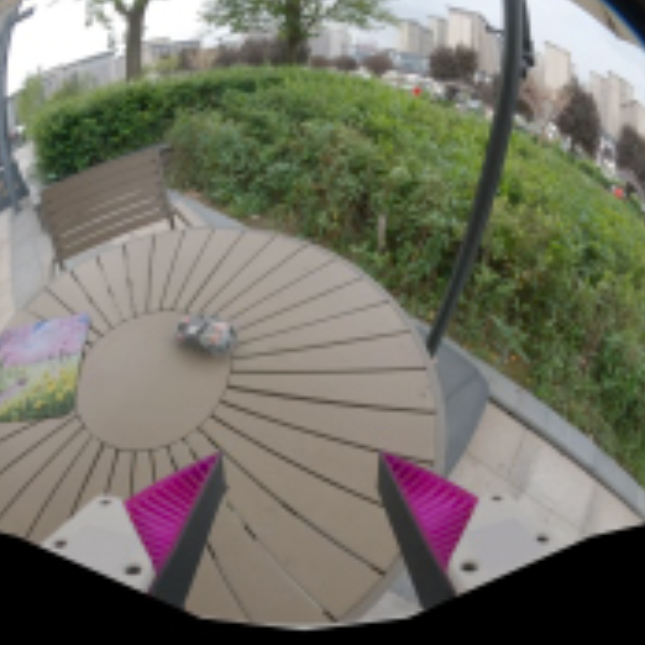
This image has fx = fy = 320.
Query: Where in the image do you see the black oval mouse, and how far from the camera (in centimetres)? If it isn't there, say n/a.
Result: n/a
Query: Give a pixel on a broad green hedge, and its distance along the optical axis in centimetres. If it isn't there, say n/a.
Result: (391, 164), 176 cm
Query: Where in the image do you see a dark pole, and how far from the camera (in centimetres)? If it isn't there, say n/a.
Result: (491, 157), 64 cm
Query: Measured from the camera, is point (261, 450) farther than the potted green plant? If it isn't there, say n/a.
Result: n/a
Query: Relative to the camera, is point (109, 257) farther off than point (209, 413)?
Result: Yes
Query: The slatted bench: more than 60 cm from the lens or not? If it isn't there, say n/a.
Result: Yes
